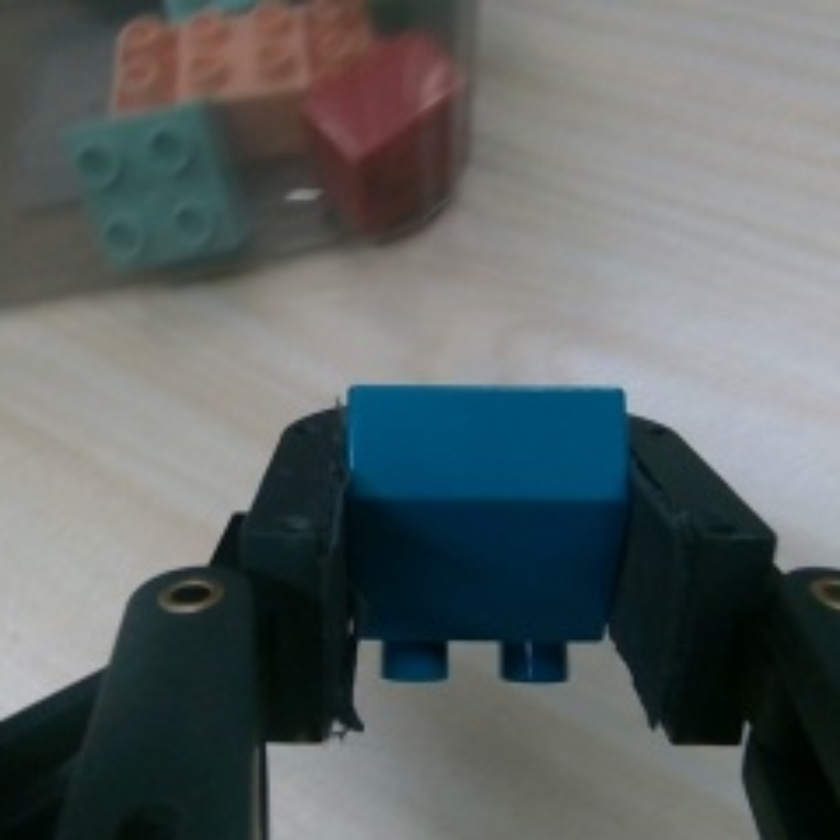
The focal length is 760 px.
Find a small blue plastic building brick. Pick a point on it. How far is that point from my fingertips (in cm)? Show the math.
Where the fingertips would meet: at (468, 464), depth ≈ 11.2 cm
Small blue plastic building brick: at (484, 463), depth ≈ 8.7 cm
Forward = object depth − fingertip depth = 8.7 − 11.2 = -2.5 cm
Right of the fingertips ≈ 0.0 cm
Down from the fingertips ≈ -0.2 cm
Distance = √(forward² + right² + down²) = √((-2.5)² + 0.0² + (-0.2)²) = 2.5 cm
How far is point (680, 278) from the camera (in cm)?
17.5
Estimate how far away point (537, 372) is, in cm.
17.0
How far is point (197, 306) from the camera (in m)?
0.19
